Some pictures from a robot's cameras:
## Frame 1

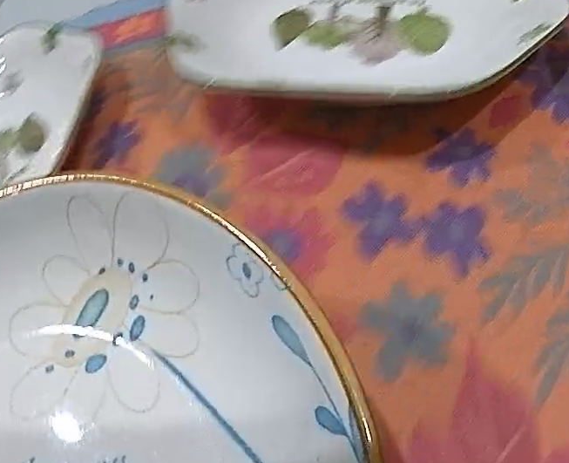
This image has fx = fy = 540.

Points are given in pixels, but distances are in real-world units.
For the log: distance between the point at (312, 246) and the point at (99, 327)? Around 89 mm.
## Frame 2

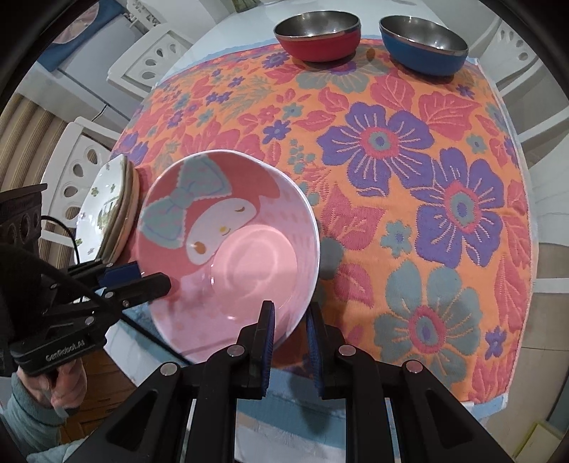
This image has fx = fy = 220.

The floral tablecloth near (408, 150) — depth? Around 163 mm.
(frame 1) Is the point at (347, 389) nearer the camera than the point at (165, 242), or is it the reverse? The point at (347, 389).
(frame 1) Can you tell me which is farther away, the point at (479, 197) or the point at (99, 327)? The point at (479, 197).
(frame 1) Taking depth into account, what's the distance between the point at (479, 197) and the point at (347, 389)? Around 129 mm.
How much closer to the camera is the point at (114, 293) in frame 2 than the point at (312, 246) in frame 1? 92 mm.
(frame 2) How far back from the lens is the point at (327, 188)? Around 182 mm.
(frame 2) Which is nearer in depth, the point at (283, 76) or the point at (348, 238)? The point at (348, 238).
